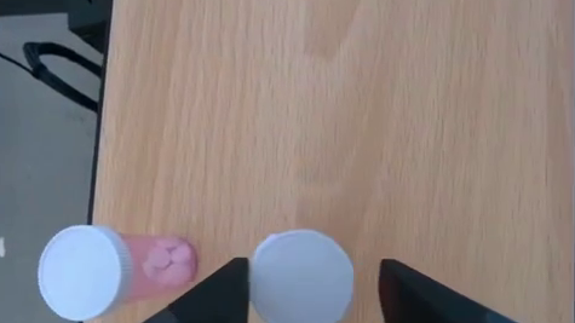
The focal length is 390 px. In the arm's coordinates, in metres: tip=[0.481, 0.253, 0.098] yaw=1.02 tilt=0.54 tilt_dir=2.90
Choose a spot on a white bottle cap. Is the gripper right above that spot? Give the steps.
White bottle cap: pixel (302, 282)
Spot straight below the gripper: (315, 281)
Gap right in the picture ≈ -0.002 m
Gap up in the picture ≈ 0.000 m
Picture right, in the arm's axes = (cos(yaw), sin(yaw)) = (cos(1.02), sin(1.02)) = (0.523, 0.852)
Picture up, in the arm's axes = (-sin(yaw), cos(yaw)) = (-0.852, 0.523)
Move = gap right * picture right + gap up * picture up = -0.002 * (0.523, 0.852) + 0.000 * (-0.852, 0.523) = (-0.001, -0.002) m
Target = tip + move = (0.481, 0.253) + (-0.001, -0.002) = (0.480, 0.251) m
Length of the move = sqrt((-0.001)^2 + (-0.002)^2) = 0.002 m
Lined up (within 0.02 m)? 0.002 < 0.02, so yes
